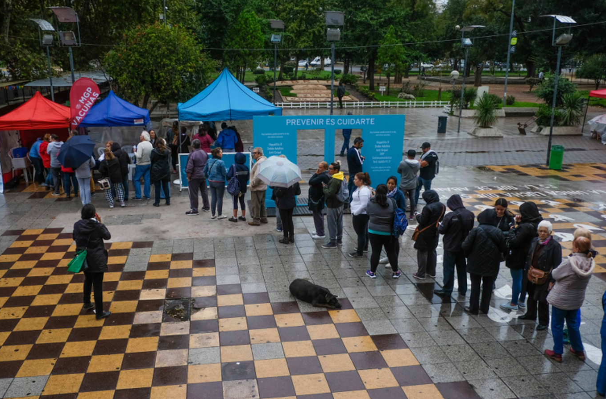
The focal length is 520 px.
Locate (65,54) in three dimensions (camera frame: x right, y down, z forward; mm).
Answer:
(-12215, -7482, 26464)

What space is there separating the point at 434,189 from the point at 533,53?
35673 millimetres

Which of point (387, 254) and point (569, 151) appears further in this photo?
point (569, 151)

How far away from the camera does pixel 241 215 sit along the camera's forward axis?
1198cm

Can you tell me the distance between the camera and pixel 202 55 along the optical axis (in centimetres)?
2235

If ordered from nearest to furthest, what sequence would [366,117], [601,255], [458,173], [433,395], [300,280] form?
[433,395]
[300,280]
[601,255]
[366,117]
[458,173]

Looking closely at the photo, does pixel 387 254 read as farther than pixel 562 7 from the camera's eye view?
No

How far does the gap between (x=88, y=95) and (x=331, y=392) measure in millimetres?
11753

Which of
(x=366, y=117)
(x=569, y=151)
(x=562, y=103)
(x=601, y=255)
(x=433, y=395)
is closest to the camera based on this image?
(x=433, y=395)

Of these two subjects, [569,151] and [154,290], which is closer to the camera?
[154,290]

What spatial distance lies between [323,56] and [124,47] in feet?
107

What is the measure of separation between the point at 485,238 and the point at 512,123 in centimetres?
2337

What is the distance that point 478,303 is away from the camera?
7431mm

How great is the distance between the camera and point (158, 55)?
1854 cm

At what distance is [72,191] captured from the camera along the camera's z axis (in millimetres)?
13796

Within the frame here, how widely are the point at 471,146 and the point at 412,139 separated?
8.42ft

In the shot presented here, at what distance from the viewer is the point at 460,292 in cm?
797

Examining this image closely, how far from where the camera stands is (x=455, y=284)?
8516 millimetres

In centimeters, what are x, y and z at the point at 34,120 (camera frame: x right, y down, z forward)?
(-718, -212, 1374)

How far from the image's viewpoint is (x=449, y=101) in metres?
34.0

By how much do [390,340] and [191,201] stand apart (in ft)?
21.9

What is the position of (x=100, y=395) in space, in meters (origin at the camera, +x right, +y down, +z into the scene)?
(-2.21, 2.14, 5.63)

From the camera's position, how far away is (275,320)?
23.8ft
